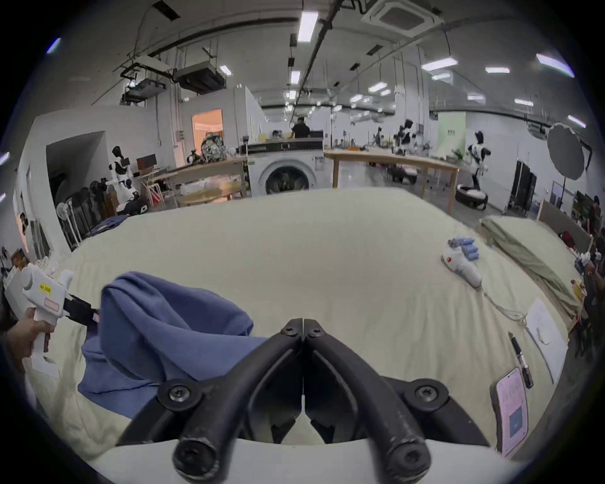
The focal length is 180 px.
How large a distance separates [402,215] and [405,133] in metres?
3.944

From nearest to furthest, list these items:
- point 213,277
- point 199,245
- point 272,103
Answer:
point 213,277 < point 199,245 < point 272,103

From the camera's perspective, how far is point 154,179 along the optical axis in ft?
3.902

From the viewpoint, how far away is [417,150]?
3213mm

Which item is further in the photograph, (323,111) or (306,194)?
(323,111)

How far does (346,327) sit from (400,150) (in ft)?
14.931

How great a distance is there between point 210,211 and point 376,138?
663.1 centimetres

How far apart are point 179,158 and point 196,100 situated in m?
2.165

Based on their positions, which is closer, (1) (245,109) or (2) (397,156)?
(2) (397,156)

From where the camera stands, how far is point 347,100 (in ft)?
20.110

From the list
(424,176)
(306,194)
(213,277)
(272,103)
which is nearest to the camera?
(213,277)

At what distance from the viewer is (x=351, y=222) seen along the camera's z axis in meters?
0.571

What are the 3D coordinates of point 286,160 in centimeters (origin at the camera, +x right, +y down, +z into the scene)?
(-12.0, -61.9, 126.3)

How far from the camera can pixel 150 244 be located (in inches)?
19.60

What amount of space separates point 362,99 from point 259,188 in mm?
7787

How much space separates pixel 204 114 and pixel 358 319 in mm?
7189

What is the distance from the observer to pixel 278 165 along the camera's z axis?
1280 millimetres

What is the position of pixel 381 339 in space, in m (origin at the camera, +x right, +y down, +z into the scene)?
(0.120, 0.149, 0.230)

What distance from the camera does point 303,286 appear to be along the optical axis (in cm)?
34.0

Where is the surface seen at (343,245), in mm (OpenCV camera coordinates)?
(106, 10, 453)

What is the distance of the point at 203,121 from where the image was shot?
4.723 m

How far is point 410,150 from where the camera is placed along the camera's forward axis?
326.0 cm
